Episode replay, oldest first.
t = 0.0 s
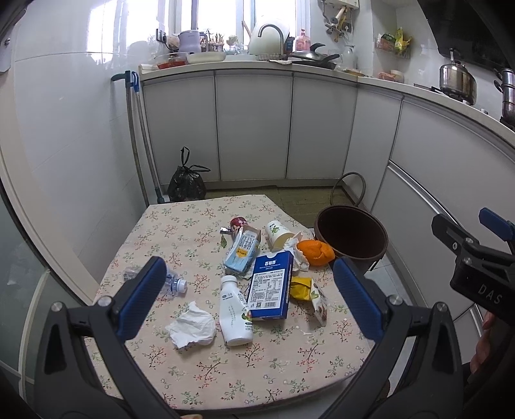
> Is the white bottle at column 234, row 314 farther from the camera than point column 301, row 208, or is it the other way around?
point column 301, row 208
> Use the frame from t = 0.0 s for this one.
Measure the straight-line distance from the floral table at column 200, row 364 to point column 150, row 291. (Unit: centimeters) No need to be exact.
34
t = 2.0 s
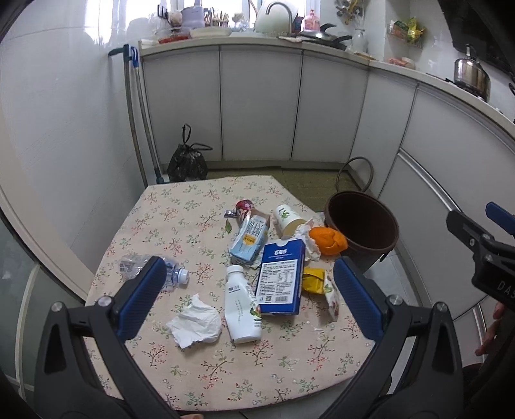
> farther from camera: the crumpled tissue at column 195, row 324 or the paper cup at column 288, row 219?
paper cup
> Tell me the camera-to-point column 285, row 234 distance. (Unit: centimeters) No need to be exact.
47
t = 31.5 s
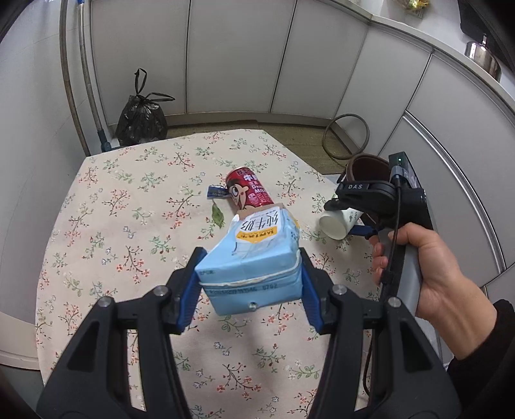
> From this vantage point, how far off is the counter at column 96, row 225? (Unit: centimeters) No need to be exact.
25
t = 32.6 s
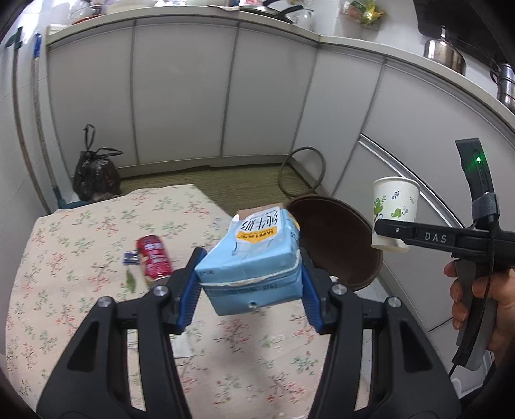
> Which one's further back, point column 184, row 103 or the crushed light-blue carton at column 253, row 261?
point column 184, row 103
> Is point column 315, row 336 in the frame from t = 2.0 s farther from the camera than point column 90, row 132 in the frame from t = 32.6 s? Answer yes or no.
no
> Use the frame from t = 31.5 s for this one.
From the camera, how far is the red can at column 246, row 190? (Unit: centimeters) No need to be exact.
29
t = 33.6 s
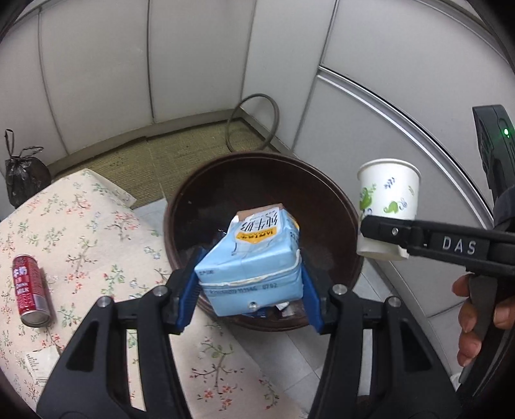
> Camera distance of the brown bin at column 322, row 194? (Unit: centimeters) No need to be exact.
31
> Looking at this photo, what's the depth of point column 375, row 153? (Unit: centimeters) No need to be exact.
40
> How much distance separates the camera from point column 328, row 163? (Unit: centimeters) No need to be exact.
55
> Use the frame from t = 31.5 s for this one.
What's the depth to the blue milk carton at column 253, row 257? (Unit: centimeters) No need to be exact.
9
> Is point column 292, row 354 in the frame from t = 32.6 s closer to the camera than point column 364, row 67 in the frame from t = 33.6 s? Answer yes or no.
yes
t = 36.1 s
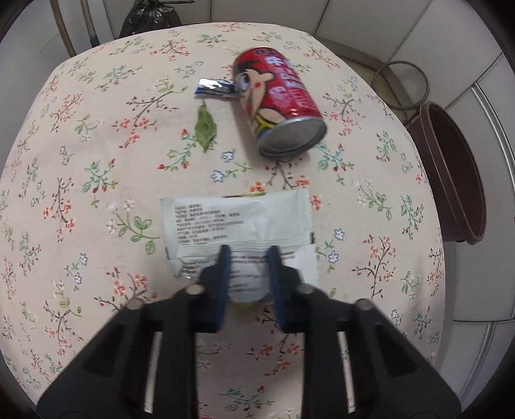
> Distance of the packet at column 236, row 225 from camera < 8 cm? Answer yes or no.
no
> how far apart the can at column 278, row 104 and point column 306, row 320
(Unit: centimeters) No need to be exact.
11
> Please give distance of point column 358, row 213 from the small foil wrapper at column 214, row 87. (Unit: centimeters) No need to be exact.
17
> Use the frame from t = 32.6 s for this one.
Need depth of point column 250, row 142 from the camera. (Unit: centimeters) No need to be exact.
96
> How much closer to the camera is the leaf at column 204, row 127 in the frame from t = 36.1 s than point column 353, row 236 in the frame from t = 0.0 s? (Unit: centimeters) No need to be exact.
54
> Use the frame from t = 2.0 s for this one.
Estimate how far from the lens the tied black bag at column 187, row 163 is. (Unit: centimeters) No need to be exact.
92
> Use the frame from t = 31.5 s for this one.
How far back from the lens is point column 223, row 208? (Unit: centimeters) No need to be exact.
32
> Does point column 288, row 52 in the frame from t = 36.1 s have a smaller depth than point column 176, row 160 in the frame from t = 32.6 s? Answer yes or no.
yes
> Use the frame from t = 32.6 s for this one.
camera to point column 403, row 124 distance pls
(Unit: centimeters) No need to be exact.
45
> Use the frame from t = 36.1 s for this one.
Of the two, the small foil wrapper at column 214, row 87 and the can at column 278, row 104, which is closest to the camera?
can
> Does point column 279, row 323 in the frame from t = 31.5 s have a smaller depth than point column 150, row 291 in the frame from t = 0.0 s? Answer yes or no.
no
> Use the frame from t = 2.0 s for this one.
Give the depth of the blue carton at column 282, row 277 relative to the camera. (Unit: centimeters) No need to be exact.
36
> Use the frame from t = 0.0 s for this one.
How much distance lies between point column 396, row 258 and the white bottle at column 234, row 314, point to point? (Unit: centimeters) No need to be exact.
79
